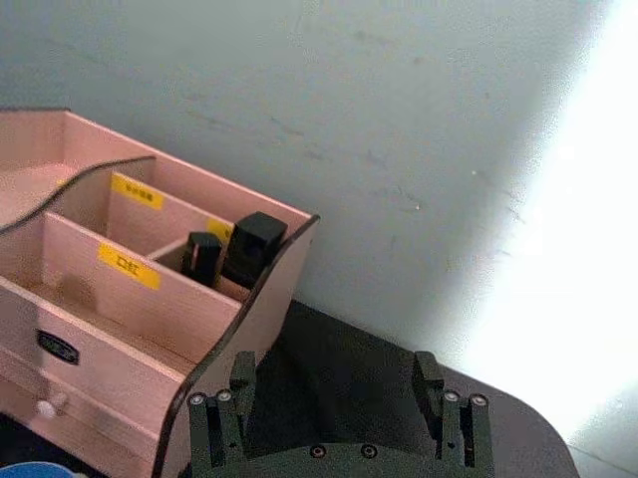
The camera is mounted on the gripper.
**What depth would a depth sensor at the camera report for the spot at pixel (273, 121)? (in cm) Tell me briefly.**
Depth: 41.4 cm.

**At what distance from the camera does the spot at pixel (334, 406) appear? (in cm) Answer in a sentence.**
The camera is 33.6 cm from the spot at pixel (334, 406).

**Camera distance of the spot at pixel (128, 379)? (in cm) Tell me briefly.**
Depth: 21.3 cm.

